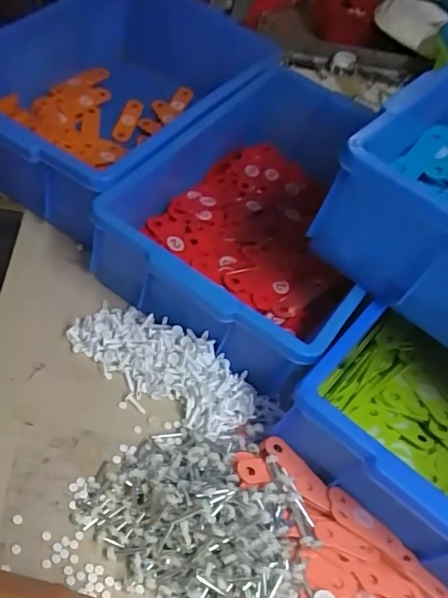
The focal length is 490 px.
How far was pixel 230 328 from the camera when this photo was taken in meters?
0.45

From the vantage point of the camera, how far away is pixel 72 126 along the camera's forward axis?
684 millimetres

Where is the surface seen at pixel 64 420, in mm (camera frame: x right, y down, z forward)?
(-145, 110, 413)

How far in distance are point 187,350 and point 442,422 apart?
9.87 inches

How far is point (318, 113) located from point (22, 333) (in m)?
0.45

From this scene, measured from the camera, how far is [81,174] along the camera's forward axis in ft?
1.58

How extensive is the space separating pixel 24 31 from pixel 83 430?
0.48 metres

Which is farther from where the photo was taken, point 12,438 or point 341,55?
point 341,55

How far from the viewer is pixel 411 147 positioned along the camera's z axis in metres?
0.59

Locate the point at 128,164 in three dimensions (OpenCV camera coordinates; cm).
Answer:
(-9.7, -11.6, 49.8)

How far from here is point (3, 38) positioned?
59.9 centimetres

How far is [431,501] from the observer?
37.0 centimetres

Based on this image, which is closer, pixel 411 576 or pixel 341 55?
pixel 411 576

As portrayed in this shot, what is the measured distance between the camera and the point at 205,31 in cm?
77.4

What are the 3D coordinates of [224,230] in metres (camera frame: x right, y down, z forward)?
(-0.009, -0.065, 0.608)

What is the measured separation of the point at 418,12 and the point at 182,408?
803mm

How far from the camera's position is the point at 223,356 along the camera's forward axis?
488mm

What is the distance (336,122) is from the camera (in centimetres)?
71.9

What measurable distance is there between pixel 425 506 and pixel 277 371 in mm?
160

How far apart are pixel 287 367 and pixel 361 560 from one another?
17.2 centimetres
